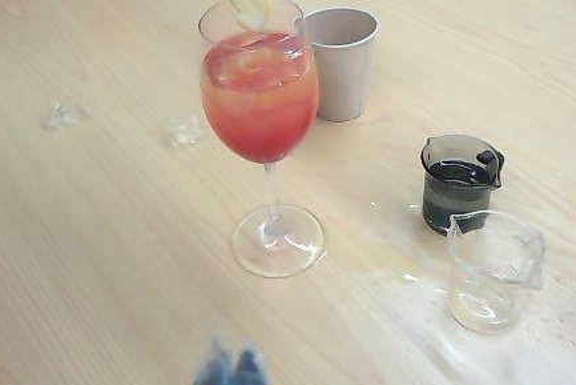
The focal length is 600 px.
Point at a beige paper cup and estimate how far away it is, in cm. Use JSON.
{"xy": [342, 33], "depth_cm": 60.2}
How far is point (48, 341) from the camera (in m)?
0.433
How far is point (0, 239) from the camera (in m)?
0.513
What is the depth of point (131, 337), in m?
0.432
